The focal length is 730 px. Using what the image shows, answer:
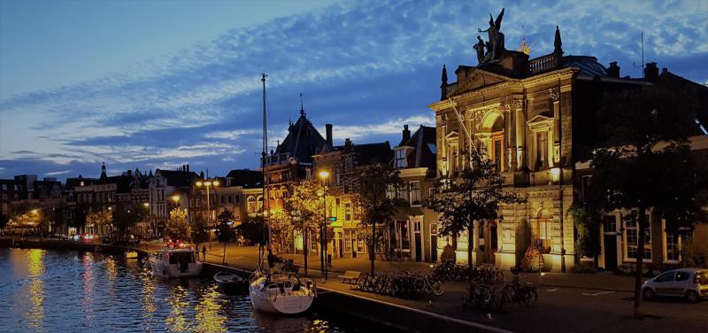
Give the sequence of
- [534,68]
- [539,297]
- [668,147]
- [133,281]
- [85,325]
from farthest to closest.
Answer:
[133,281], [534,68], [85,325], [539,297], [668,147]

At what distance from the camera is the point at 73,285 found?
210 ft

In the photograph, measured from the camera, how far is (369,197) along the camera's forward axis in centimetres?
4716

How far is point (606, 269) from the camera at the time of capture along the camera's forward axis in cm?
4616

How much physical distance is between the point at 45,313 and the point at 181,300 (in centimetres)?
886

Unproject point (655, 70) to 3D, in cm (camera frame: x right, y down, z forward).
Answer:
(2158, -688, 5222)

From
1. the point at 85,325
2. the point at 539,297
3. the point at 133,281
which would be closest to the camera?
the point at 539,297

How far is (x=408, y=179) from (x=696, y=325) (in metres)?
40.2

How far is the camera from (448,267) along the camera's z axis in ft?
148

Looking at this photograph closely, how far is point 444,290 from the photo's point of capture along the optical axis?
3938cm

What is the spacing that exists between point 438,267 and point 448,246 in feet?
37.3

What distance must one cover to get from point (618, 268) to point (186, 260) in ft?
129

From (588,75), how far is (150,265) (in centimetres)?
5085

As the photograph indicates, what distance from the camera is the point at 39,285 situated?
2562 inches

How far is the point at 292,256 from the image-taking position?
74.9 meters

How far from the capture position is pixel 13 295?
58.1 meters

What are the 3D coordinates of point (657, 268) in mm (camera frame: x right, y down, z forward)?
(17536, 5913, 42188)

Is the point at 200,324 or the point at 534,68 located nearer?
the point at 200,324

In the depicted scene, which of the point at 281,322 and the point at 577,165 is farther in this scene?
the point at 577,165

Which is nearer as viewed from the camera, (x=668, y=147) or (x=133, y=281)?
(x=668, y=147)

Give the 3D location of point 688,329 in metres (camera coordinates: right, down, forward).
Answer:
(11.17, 5.44, 24.31)

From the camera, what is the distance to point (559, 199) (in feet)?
158

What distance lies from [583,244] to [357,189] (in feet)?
55.3
